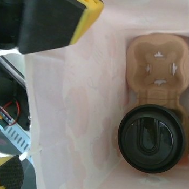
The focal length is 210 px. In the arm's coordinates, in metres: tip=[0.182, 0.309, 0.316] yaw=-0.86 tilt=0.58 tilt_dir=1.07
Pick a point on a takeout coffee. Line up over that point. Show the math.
Takeout coffee: pixel (150, 138)
Spot straight below the gripper: (156, 125)
Gap right in the image ≈ -0.007 m
Gap up in the image ≈ -0.016 m
Image right, in the arm's axes = (cos(yaw), sin(yaw)) = (cos(-0.86), sin(-0.86)) = (0.652, -0.758)
Image up, in the arm's axes = (-sin(yaw), cos(yaw)) = (0.758, 0.652)
Move = gap right * image right + gap up * image up = -0.007 * (0.652, -0.758) + (-0.016) * (0.758, 0.652) = (-0.017, -0.005) m
Target = tip + move = (0.182, 0.309) + (-0.017, -0.005) = (0.165, 0.304) m
Distance to move = sqrt((-0.017)^2 + (-0.005)^2) = 0.018 m
Already lined up (within 0.02 m)? 0.018 < 0.02, so yes
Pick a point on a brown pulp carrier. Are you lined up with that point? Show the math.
Brown pulp carrier: pixel (158, 61)
Spot straight below the gripper: (156, 125)
Gap right in the image ≈ 0.000 m
Gap up in the image ≈ 0.099 m
Image right, in the arm's axes = (cos(yaw), sin(yaw)) = (cos(-0.86), sin(-0.86)) = (0.652, -0.758)
Image up, in the arm's axes = (-sin(yaw), cos(yaw)) = (0.758, 0.652)
Move = gap right * image right + gap up * image up = 0.000 * (0.652, -0.758) + 0.099 * (0.758, 0.652) = (0.075, 0.065) m
Target = tip + move = (0.182, 0.309) + (0.075, 0.065) = (0.257, 0.374) m
Distance to move = sqrt(0.075^2 + 0.065^2) = 0.099 m
Lined up (within 0.02 m)? 0.099 >= 0.02, so no
